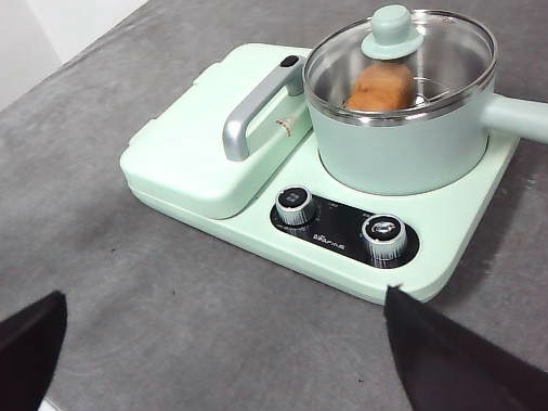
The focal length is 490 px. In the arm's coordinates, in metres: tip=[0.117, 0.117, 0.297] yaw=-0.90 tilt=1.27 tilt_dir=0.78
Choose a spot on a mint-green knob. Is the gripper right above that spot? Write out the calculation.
Mint-green knob: pixel (393, 38)
Going straight down, the gripper lands: below the picture
Gap right in the picture ~ 0.109 m
Gap up in the picture ~ 0.303 m
Picture right, in the arm's axes = (cos(yaw), sin(yaw)) = (cos(-0.90), sin(-0.90)) = (0.622, -0.783)
Picture up, in the arm's axes = (-sin(yaw), cos(yaw)) = (0.783, 0.622)
Move = gap right * picture right + gap up * picture up = 0.109 * (0.622, -0.783) + 0.303 * (0.783, 0.622) = (0.305, 0.103) m
Target = tip + move = (0.117, 0.117) + (0.305, 0.103) = (0.422, 0.220) m
Length of the move = sqrt(0.305**2 + 0.103**2) = 0.322 m
Lined up (within 0.02 m)? 0.322 >= 0.02, so no
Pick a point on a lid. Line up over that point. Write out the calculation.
Lid: pixel (448, 51)
Going straight down, the gripper lands: below the picture
Gap right in the picture ~ 0.157 m
Gap up in the picture ~ 0.328 m
Picture right, in the arm's axes = (cos(yaw), sin(yaw)) = (cos(-0.90), sin(-0.90)) = (0.622, -0.783)
Picture up, in the arm's axes = (-sin(yaw), cos(yaw)) = (0.783, 0.622)
Move = gap right * picture right + gap up * picture up = 0.157 * (0.622, -0.783) + 0.328 * (0.783, 0.622) = (0.354, 0.081) m
Target = tip + move = (0.117, 0.117) + (0.354, 0.081) = (0.471, 0.198) m
Length of the move = sqrt(0.354**2 + 0.081**2) = 0.363 m
Lined up before the move (within 0.02 m)? 0.363 >= 0.02, so no
